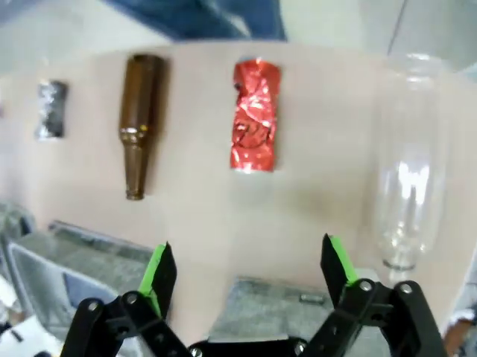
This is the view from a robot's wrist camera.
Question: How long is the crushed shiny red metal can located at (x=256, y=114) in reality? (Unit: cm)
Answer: 12.1 cm

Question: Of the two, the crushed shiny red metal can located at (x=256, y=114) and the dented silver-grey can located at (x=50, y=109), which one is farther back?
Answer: the dented silver-grey can

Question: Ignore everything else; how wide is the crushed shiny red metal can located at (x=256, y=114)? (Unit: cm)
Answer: 4.5 cm

